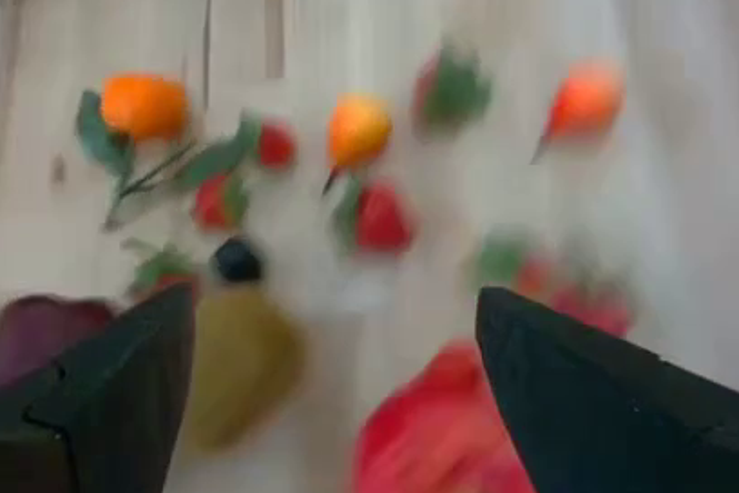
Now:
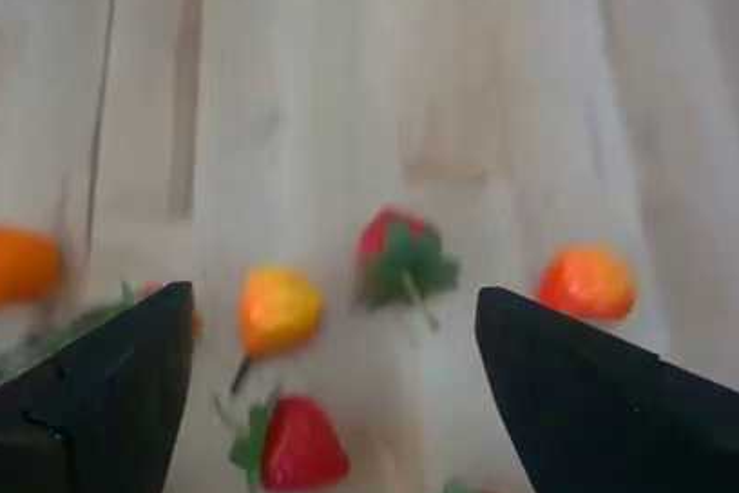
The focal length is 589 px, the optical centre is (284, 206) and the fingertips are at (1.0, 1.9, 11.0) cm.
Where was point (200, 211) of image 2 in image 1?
[290, 71]
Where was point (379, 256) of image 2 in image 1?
[433, 87]
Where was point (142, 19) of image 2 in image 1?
out of view
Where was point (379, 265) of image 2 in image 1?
[433, 94]
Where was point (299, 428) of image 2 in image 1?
[377, 210]
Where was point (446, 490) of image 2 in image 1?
[489, 246]
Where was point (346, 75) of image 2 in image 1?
out of view
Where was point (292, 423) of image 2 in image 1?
[372, 207]
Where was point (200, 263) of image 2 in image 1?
[293, 107]
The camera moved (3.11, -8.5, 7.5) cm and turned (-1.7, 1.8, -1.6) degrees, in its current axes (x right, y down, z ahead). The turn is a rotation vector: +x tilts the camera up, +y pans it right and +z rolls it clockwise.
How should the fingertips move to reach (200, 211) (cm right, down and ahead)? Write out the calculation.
Match in image 1: (290, 71)
Lens distortion: small
Without the rotation = (290, 71) rotated by (1.7, -1.8, 1.6) degrees = (276, 52)
Disparity in y = 52 − 211 = -159 px
Pixels from centre = 52 − 206 = -154 px
Depth = (focal length × move down − pixels from centre × move ahead) ÷ disparity = (589 × (-8.5) − (-154) × 7.5) ÷ (-159) = (-5006.5 − (-1155)) ÷ (-159) = -3851.5 ÷ (-159) = 24.2 cm
Right of the camera = (x − centre x) × depth ÷ focal length = (200 − 284) × 24.2 ÷ 589 = -3.5 cm
Down from the camera = (y − centre y) × depth ÷ focal length = (211 − 206) × 24.2 ÷ 589 = 0.2 cm
From the fingertips = (right, down, depth) − fingertips = (-3.5, 0.2, 24.2) − (1.0, 1.9, 11.0) = (-4.5, -1.7, 13.2) cm
Between the fingers? no
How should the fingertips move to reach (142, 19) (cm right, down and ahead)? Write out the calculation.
Match in image 1: out of view, so can't triangulate
Estimated depth ≈ 27.9 cm
Right of the camera ≈ -6.8 cm
Down from the camera ≈ -9.0 cm
From the fingertips = (right, down, depth) − fingertips = (-6.8, -9.0, 27.9) − (1.0, 1.9, 11.0) = (-7.8, -10.9, 16.9) cm
Between the fingers? no
